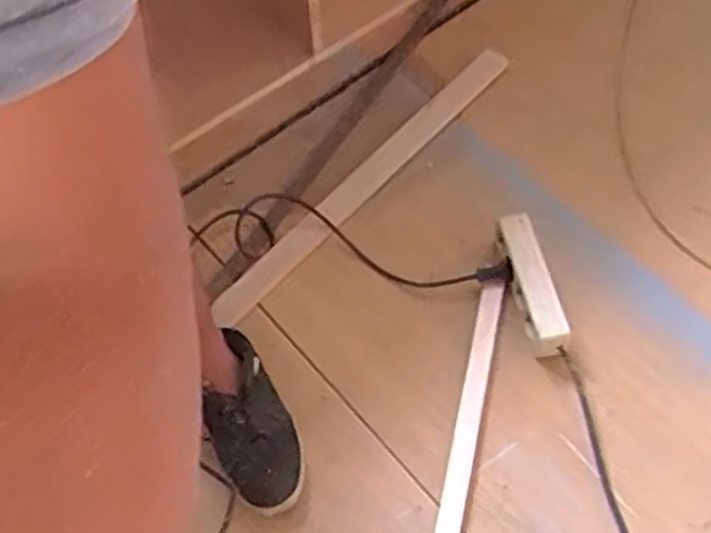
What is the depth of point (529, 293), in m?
1.03
